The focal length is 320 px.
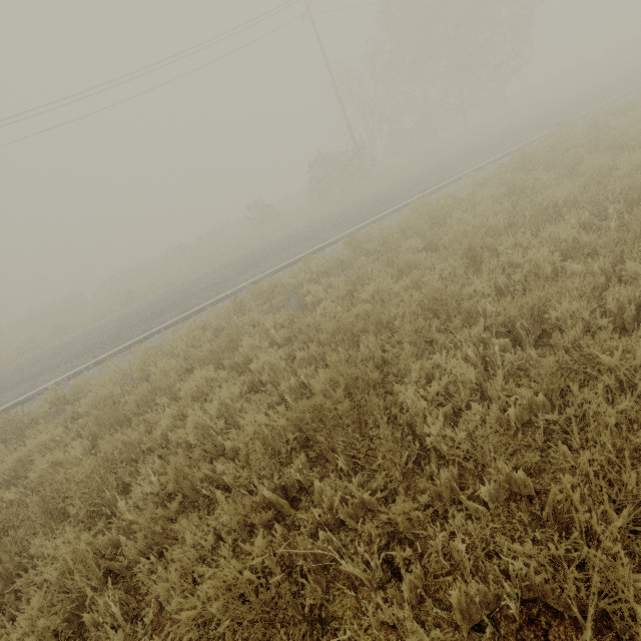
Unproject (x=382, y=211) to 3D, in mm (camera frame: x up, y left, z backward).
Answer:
(4093, -2320, -12070)

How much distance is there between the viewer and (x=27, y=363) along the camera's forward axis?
12695 millimetres

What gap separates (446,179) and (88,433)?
45.1 ft

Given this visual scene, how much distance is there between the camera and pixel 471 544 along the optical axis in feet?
7.23

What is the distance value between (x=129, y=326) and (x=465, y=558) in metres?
12.1

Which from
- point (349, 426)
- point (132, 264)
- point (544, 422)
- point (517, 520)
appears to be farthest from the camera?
point (132, 264)

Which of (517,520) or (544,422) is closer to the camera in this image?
(517,520)

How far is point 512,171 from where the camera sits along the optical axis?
930 centimetres

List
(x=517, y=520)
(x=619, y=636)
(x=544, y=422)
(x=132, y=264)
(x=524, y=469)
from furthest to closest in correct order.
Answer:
(x=132, y=264) → (x=544, y=422) → (x=524, y=469) → (x=517, y=520) → (x=619, y=636)

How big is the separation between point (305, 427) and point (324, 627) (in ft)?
5.38

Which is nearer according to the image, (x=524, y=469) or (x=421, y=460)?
(x=524, y=469)

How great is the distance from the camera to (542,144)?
9.64m

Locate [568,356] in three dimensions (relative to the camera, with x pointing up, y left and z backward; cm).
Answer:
(-31, -217, -280)

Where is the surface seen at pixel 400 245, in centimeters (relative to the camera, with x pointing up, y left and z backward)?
(166, -177, -714)

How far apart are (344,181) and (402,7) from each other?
13063 mm

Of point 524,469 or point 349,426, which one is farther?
point 349,426

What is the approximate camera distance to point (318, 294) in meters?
6.77

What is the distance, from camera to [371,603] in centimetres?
202

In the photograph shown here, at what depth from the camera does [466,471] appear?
2660 millimetres

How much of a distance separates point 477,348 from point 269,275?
787cm

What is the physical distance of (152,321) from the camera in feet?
35.1

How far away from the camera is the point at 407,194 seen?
12961mm
